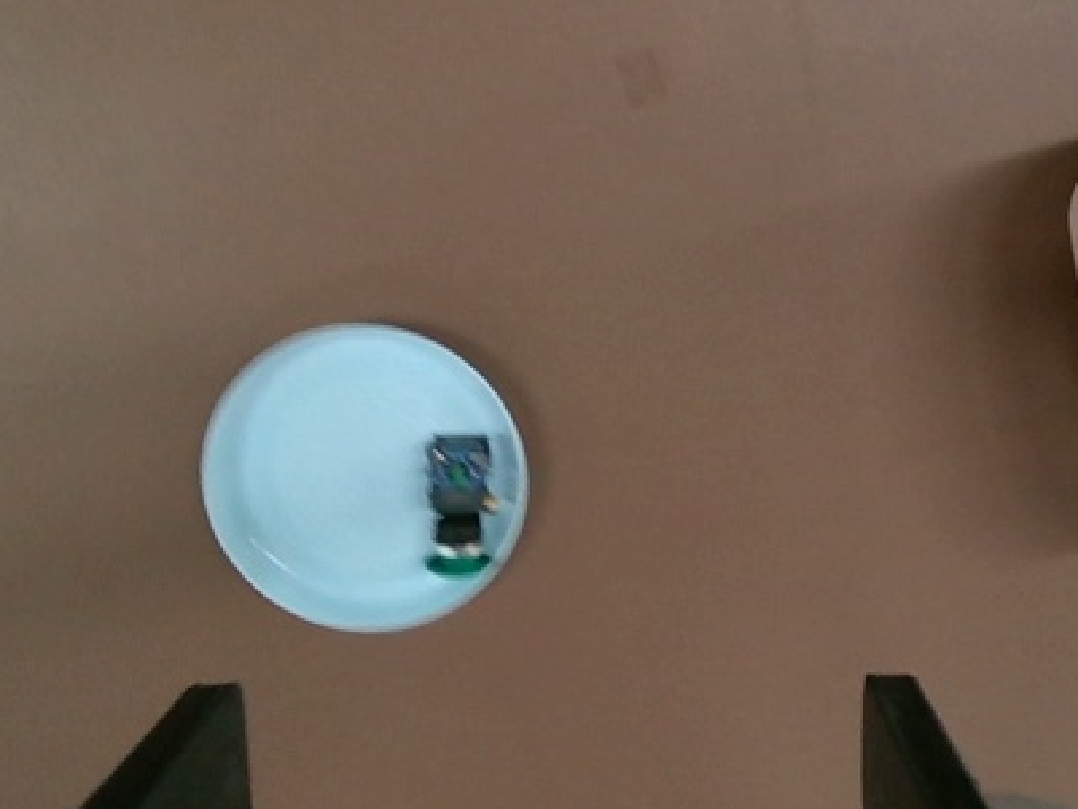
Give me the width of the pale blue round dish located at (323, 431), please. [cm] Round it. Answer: 19 centimetres
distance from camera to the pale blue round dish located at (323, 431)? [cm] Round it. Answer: 61 centimetres
